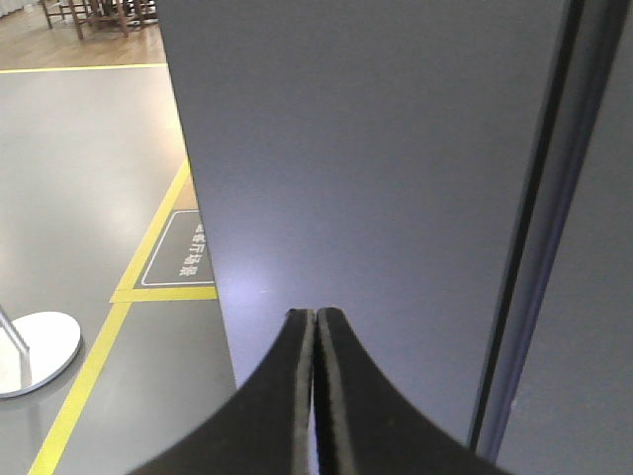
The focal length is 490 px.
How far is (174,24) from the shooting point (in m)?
0.464

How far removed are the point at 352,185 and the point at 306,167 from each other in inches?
2.29

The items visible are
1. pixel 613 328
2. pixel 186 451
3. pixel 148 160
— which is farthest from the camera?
pixel 148 160

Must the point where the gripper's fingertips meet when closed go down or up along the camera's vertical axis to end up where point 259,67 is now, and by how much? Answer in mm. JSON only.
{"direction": "up", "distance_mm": 184}

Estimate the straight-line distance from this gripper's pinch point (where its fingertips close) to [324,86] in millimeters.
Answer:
415

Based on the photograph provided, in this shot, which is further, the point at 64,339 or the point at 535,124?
the point at 64,339

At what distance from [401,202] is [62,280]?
1403 millimetres

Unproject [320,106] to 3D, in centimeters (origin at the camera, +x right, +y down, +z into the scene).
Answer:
(0.3, -12.0, 51.1)

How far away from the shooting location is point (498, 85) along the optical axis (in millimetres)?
500

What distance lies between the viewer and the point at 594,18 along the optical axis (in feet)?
1.504

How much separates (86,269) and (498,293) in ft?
4.640

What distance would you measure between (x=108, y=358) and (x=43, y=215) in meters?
0.923

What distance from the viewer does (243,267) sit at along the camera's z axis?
2.064 feet

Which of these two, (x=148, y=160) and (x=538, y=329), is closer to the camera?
(x=538, y=329)

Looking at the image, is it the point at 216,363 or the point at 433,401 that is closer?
the point at 433,401

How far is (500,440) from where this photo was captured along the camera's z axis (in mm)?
849

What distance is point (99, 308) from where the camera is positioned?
1481 millimetres

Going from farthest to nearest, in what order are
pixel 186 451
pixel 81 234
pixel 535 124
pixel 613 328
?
1. pixel 81 234
2. pixel 613 328
3. pixel 535 124
4. pixel 186 451

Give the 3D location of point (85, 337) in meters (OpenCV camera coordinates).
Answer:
(-0.654, 0.330, 1.382)

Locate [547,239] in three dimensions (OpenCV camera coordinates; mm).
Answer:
(287, 24, 615)

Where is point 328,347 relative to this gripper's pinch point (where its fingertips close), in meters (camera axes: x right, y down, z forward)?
(0.002, -0.005, -0.025)

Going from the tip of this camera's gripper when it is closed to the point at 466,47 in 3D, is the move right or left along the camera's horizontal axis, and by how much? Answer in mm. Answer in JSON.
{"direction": "right", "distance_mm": 145}

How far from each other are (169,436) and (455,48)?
3.353ft

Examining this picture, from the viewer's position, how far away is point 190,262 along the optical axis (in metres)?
1.620

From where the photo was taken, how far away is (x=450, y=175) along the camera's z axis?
556 mm

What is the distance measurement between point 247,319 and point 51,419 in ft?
2.625

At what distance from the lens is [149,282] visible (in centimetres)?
155.9
